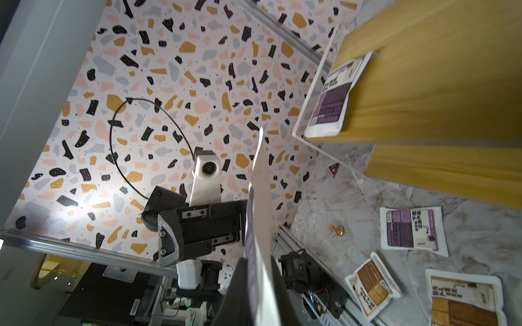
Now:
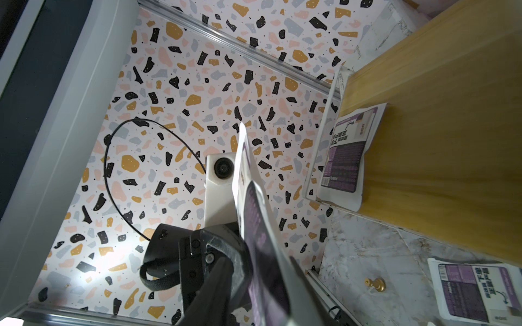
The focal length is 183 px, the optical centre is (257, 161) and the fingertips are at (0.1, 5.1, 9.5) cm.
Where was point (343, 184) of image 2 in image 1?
[328, 117]
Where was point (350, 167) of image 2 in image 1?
[337, 103]
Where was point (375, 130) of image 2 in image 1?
[361, 72]
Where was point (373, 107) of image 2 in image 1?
[362, 56]
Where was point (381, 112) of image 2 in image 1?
[368, 58]
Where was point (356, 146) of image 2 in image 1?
[344, 87]
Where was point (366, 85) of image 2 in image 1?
[359, 41]
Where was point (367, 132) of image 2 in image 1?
[354, 75]
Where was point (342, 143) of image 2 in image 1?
[332, 88]
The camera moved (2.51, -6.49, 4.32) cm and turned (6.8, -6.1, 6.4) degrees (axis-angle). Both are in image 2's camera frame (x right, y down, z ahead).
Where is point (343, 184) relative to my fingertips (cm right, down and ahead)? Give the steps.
Same point in image 1: (328, 117)
Lens distortion: small, but non-square pixels can throw off triangulation
Estimated depth: about 21.2 cm
Right of the camera: about 10.0 cm
Down from the camera: about 2.4 cm
From the fingertips = (right, down, depth) - fingertips = (10.0, 2.4, 21.2) - (0.1, 5.1, 9.5) = (9.9, -2.7, 11.7) cm
Between the fingers? no
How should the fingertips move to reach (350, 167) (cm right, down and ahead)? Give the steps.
Same point in image 1: (337, 103)
Lens distortion: small, but non-square pixels can throw off triangulation
Estimated depth: about 20.5 cm
Right of the camera = (x - centre x) * depth / focal length = (350 - 257) * 20.5 / 183 = 10.4 cm
Down from the camera = (y - centre y) * depth / focal length = (167 - 161) * 20.5 / 183 = 0.7 cm
From the fingertips = (right, down, depth) - fingertips = (10.4, 0.7, 20.5) - (0.1, 5.1, 9.5) = (10.3, -4.4, 11.0) cm
Between the fingers? no
